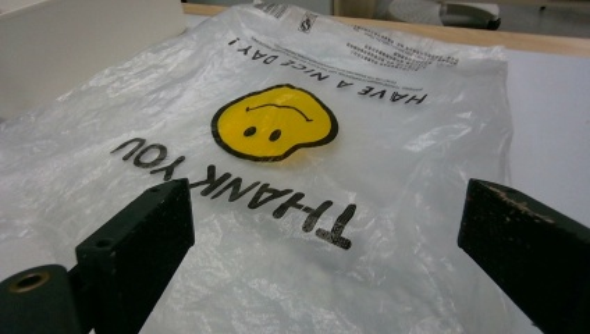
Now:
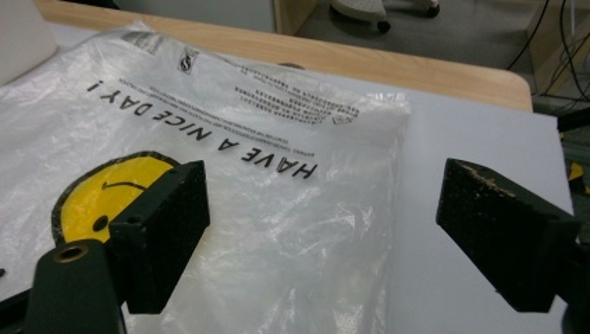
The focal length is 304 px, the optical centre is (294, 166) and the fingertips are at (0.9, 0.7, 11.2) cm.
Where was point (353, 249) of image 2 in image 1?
[469, 144]
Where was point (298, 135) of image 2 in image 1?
[404, 78]
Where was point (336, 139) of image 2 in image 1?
[440, 79]
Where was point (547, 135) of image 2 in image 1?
out of view
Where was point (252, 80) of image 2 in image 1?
[363, 36]
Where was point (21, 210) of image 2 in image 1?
[186, 121]
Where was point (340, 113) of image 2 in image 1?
[440, 62]
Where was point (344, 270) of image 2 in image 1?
[464, 156]
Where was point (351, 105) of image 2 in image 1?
[450, 55]
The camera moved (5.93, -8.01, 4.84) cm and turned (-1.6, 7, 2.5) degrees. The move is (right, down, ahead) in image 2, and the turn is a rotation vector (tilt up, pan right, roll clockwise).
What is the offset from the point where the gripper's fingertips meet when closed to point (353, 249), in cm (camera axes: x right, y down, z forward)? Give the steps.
In image 1: (469, 144)
Lens distortion: small
Without the rotation = (469, 144) rotated by (1.6, -7, -2.5) degrees = (422, 131)
Parallax in y = 131 - 249 = -118 px
Pixels from centre = 131 - 166 = -35 px
Depth = (focal length * move down - pixels from centre * move ahead) / parallax = (304 * (-8.01) - (-35) * 4.84) / (-118) = (-2435.04 - (-169.4)) / (-118) = -2265.64 / (-118) = 19.2 cm
Right of the camera = (x - centre x) * depth / focal length = (353 - 294) * 19.2 / 304 = 3.7 cm
Down from the camera = (y - centre y) * depth / focal length = (249 - 166) * 19.2 / 304 = 5.2 cm
Offset = (right, down, depth) - fingertips = (3.7, 5.2, 19.2) - (0.9, 0.7, 11.2) = (2.8, 4.5, 8.0) cm
Would the fingertips close on that exact spot? no
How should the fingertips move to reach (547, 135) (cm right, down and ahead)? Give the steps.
In image 1: out of view, so can't triangulate
Depth by eye: about 23.3 cm
Right of the camera: about 19.7 cm
Down from the camera: about -2.4 cm
Offset = (right, down, depth) - fingertips = (19.7, -2.4, 23.3) - (0.9, 0.7, 11.2) = (18.8, -3.1, 12.1) cm
Would the fingertips close on that exact spot? no
